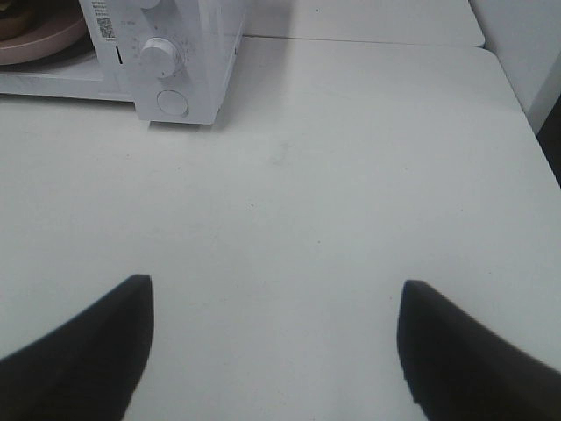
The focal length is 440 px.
With depth held fixed, what translation aligns the gripper with the round white timer knob at (160, 57)? -> Just 114 mm left and 43 mm up.
How far should the end effector advance along its axis to be level with the round white timer knob at (160, 57)? -> Looks like 368 mm.
